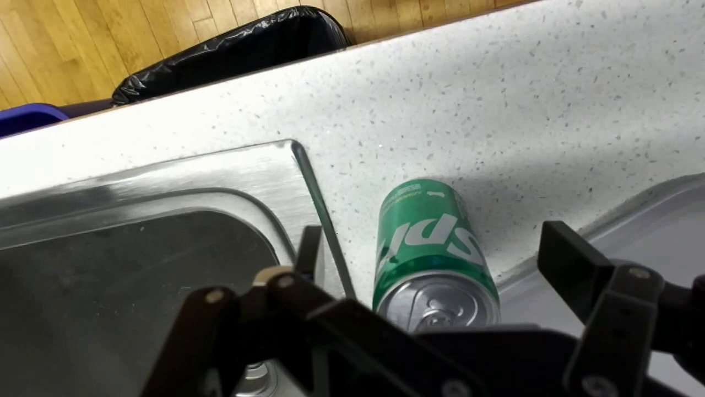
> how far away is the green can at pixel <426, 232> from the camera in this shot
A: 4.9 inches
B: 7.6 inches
B
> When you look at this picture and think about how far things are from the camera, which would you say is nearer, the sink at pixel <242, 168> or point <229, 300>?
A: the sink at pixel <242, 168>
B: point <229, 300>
B
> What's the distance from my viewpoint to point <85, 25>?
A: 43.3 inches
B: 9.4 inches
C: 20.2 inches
A
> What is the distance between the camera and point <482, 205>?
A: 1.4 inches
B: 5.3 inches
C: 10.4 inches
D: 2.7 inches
C
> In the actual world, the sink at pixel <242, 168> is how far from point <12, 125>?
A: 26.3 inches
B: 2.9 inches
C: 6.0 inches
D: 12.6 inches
A
